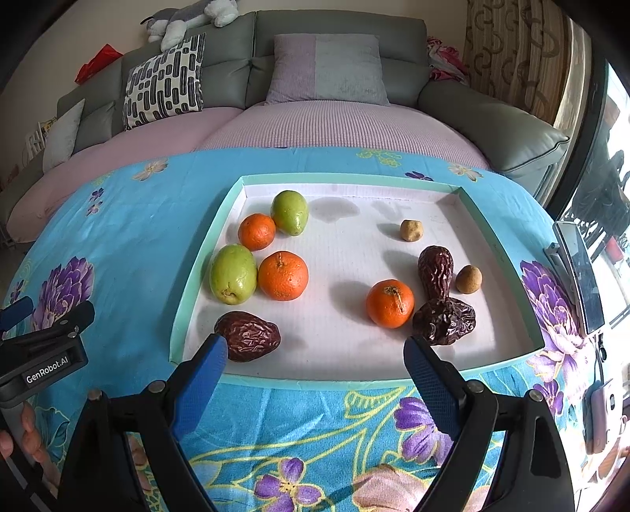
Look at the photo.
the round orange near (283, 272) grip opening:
38 mm.
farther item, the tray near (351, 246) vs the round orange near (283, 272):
The tray.
